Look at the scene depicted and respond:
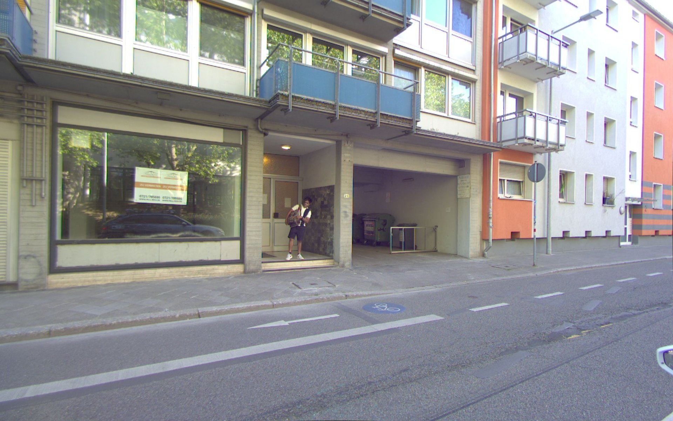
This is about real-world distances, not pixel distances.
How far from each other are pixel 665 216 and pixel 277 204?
926 inches

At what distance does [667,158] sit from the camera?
2071 cm

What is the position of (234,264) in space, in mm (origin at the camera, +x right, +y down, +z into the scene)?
(-2441, 1145, 8079)

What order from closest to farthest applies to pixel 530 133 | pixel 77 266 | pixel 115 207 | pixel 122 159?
1. pixel 77 266
2. pixel 530 133
3. pixel 122 159
4. pixel 115 207

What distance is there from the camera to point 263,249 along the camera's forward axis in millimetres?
10908

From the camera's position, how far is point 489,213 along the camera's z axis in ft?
40.8

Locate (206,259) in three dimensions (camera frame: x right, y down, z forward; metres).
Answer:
(-3.00, 1.01, 7.80)

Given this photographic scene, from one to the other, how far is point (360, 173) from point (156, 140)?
9680 mm

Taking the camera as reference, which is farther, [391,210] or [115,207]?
[115,207]

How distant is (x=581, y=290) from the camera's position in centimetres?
736

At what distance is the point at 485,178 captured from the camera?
1231cm

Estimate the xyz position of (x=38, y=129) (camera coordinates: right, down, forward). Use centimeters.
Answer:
(-543, -145, 622)

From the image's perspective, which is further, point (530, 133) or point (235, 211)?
point (530, 133)

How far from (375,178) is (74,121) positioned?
1197 cm

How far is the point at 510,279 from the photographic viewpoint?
8.54 metres

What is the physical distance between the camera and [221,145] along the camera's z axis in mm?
8287

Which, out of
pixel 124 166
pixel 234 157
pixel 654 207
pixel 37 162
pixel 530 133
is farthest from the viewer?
pixel 654 207

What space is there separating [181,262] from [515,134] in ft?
35.9

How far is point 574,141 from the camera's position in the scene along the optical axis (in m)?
15.3

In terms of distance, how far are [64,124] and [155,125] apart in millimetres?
1529

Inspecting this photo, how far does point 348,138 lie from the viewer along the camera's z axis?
9555 mm

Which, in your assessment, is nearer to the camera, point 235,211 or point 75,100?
point 75,100

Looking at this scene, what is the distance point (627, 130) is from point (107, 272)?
76.9ft
